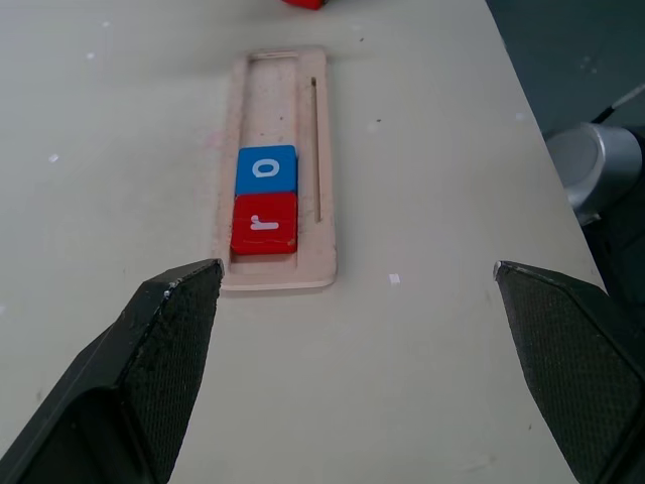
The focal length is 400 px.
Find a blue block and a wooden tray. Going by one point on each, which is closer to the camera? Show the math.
Blue block: pixel (267, 168), depth ≈ 20.1 cm
Wooden tray: pixel (278, 86), depth ≈ 23.7 cm
Comparison: 20.1 < 23.7
Closer: blue block
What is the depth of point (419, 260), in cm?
18.2
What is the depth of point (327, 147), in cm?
21.2
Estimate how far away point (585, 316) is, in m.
0.069
